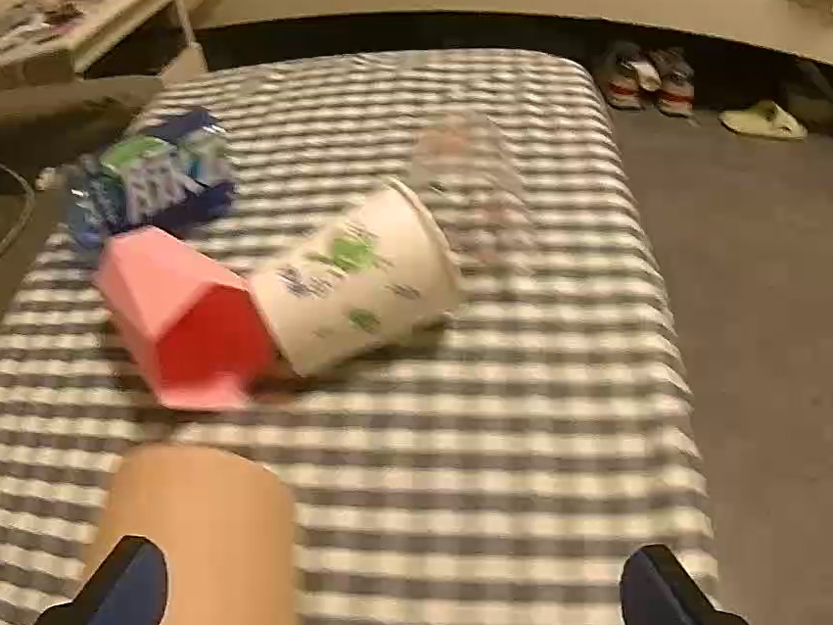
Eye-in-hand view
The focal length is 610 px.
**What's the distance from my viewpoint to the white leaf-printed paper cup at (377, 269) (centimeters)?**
About 24.8 cm

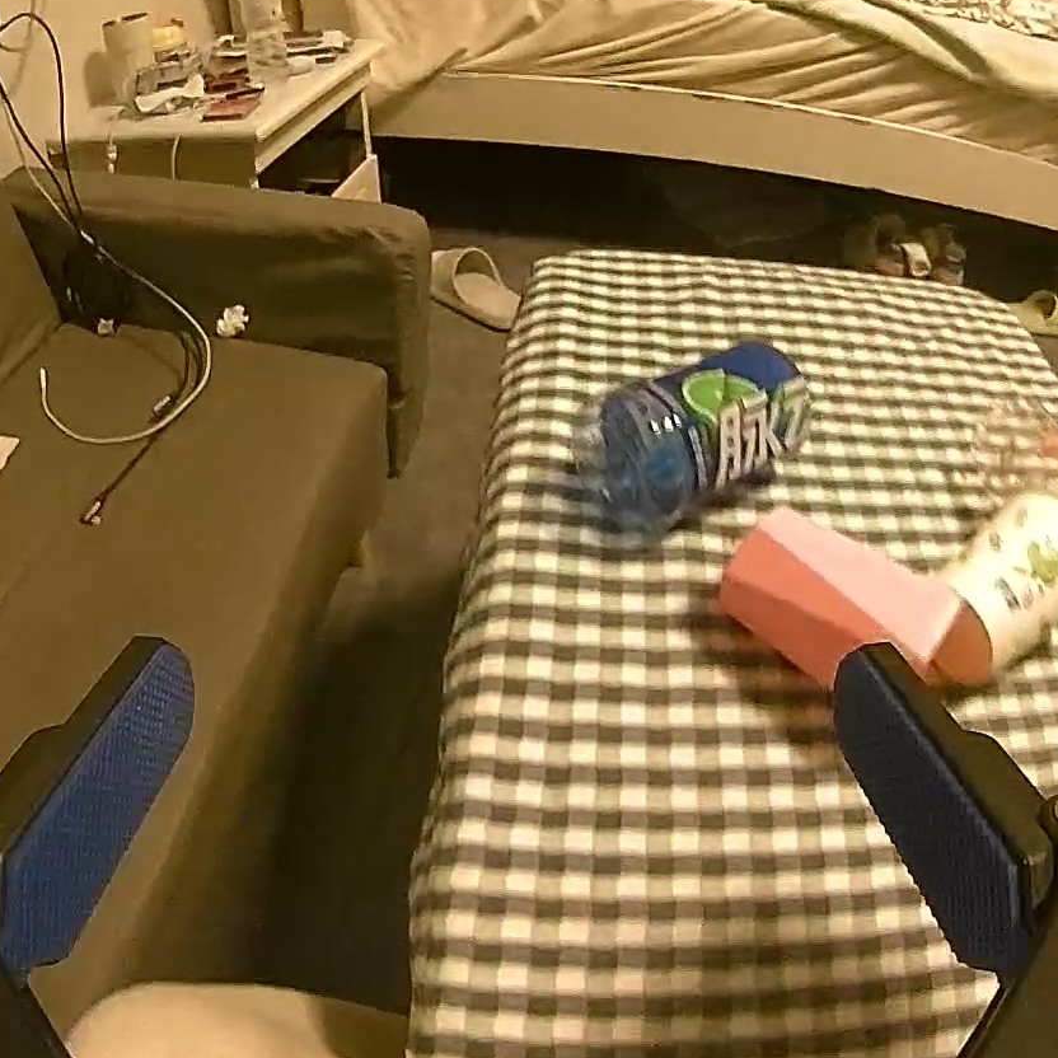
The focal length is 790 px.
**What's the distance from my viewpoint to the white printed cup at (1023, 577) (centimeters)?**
About 27.9 cm

